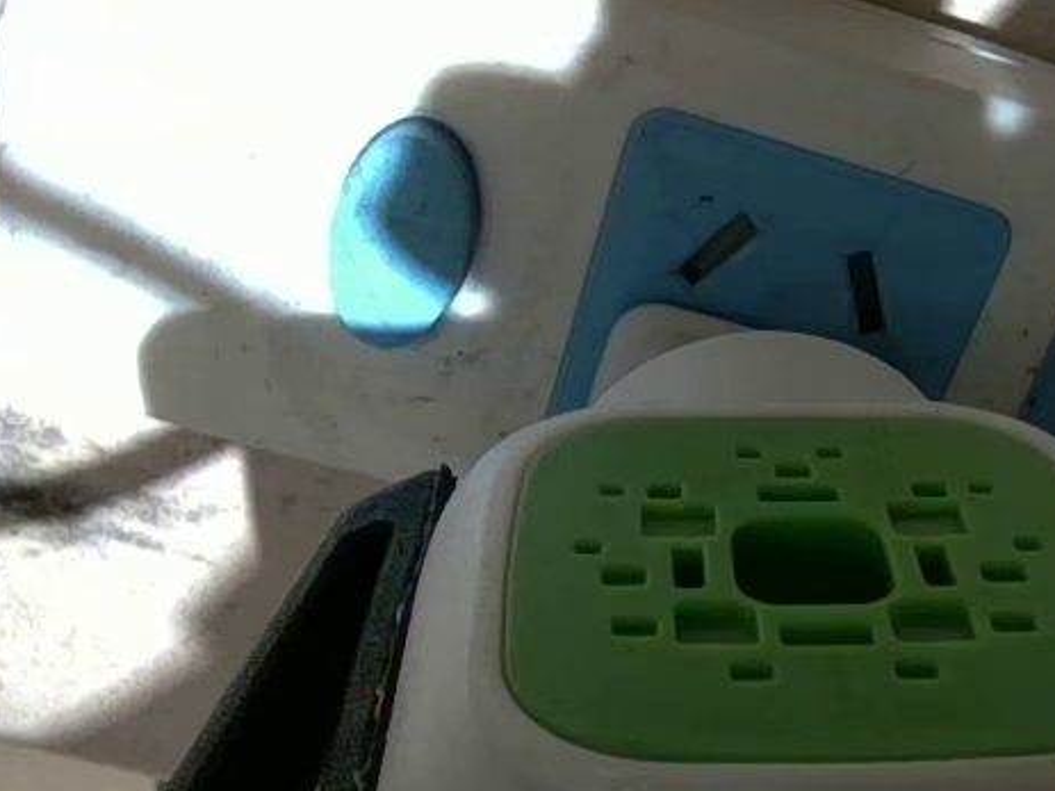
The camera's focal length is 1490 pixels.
The round button has a depth from the camera of 13.2 cm.
The real-world width of the round button is close to 1.3 cm.
The estimated distance from the round button to the power strip is 1.8 cm.
From where the picture was taken, the power strip is about 12.5 cm away.
